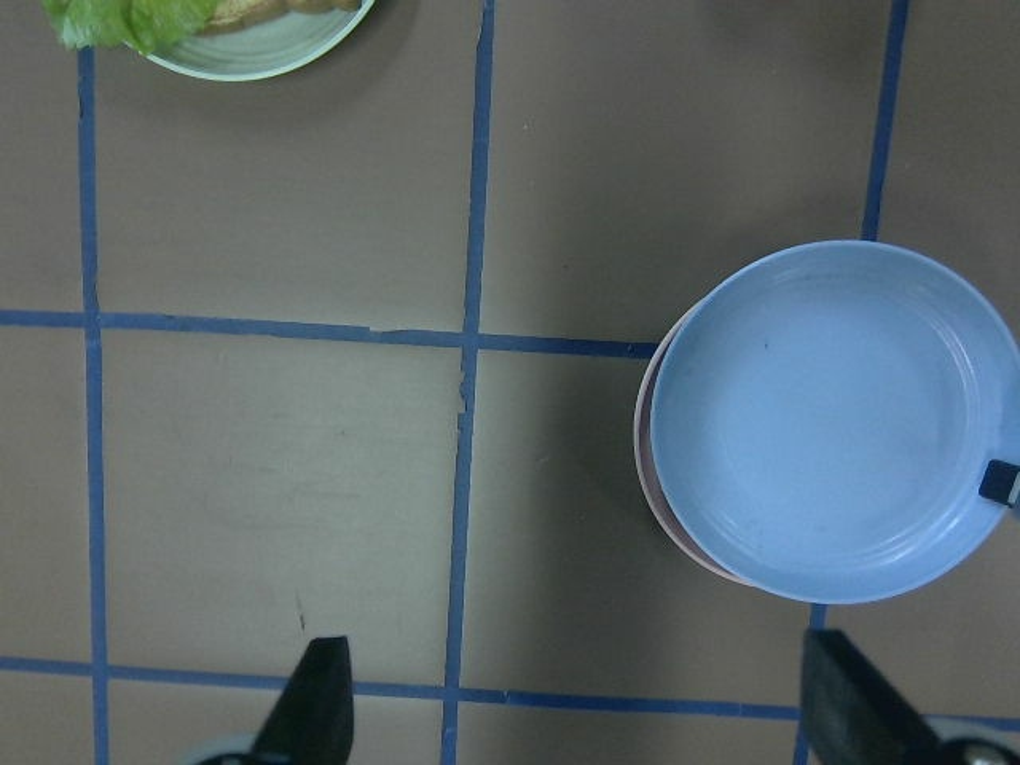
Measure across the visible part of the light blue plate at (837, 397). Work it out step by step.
Actual span ≈ 21.4 cm
Edges: (835, 243), (835, 601)
Apparent span = 601 - 243 = 358 px
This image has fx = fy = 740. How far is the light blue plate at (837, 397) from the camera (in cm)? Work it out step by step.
Depth = focal length × actual span / apparent span = 740 × 21.4 / 358 = 44.2 cm
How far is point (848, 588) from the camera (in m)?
0.453
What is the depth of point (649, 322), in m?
0.470
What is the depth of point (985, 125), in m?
0.448
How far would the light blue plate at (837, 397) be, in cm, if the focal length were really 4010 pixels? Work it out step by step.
Depth = focal length × actual span / apparent span = 4010 × 21.4 / 358 = 239.7 cm
